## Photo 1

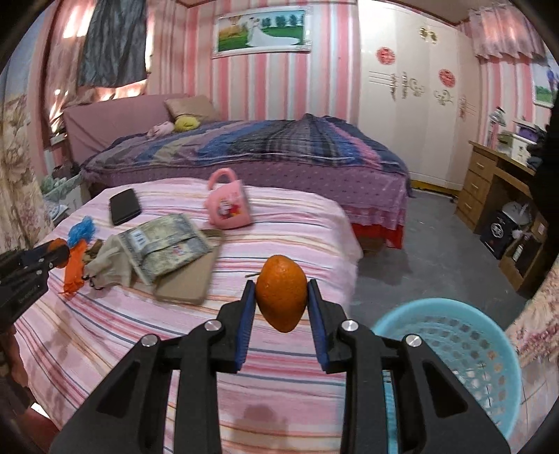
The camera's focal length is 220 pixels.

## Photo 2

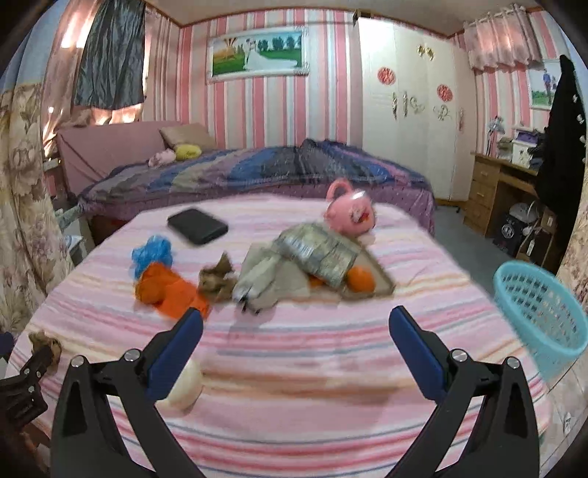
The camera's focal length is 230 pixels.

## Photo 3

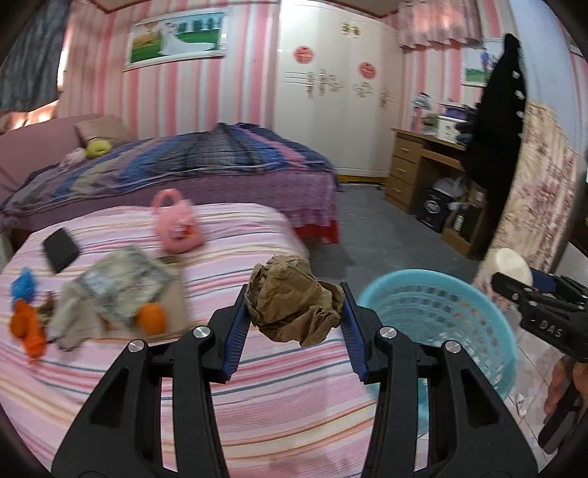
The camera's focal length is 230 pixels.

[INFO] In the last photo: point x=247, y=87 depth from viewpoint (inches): 91.6
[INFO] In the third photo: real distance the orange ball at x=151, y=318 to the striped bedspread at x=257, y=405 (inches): 5.6
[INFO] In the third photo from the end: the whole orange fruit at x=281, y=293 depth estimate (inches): 4.2
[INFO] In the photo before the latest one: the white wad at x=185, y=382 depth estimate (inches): 5.5
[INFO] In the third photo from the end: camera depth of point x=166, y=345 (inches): 2.5
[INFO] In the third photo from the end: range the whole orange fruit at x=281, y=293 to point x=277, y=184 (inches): 33.2
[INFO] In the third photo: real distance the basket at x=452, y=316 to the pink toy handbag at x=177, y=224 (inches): 18.6
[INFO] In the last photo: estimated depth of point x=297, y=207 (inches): 39.2
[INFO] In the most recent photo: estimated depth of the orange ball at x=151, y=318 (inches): 7.7
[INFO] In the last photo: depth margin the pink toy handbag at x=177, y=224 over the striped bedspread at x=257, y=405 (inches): 6.2
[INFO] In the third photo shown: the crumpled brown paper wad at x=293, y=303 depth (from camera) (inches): 3.7
